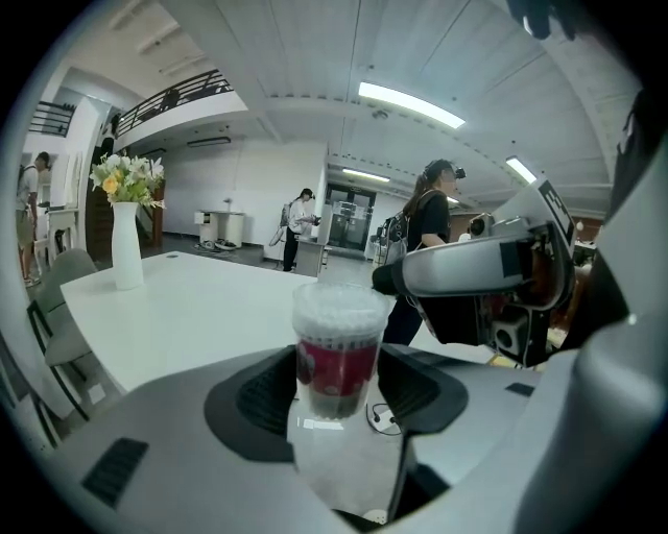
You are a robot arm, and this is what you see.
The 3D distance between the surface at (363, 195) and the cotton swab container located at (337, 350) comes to 17.4 feet.
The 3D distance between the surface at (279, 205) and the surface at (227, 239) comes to 4.4 feet.
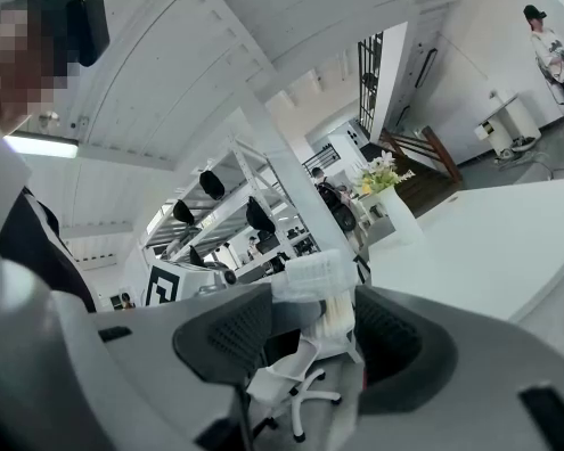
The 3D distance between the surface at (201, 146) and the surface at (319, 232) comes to 6.3 feet.
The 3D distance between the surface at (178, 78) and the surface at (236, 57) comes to 2.1 feet.
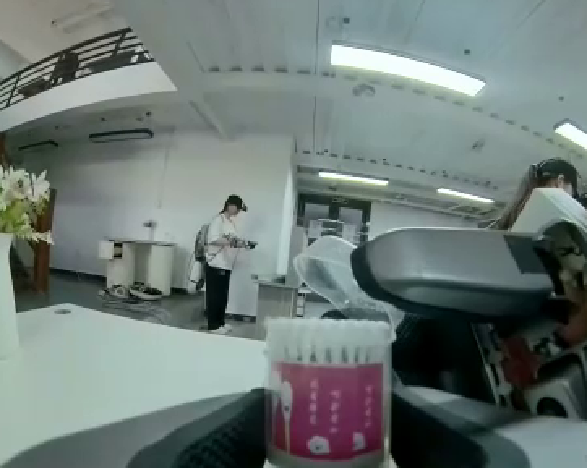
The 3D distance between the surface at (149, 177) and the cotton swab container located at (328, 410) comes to 14.2 feet.
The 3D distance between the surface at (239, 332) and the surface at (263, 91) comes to 9.2 feet.
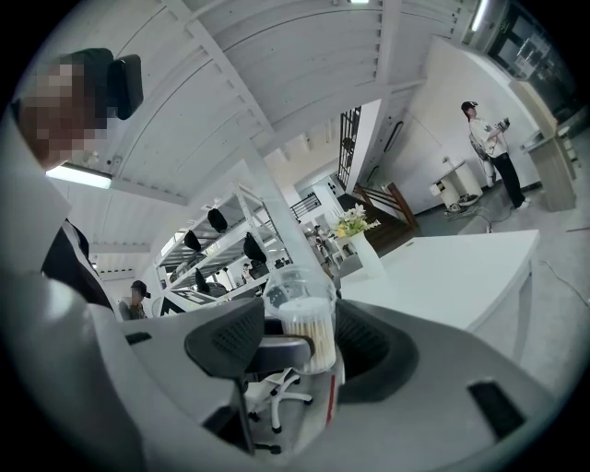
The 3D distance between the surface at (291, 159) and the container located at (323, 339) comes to 21.8 feet.
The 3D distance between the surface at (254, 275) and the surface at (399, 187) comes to 17.5 feet.
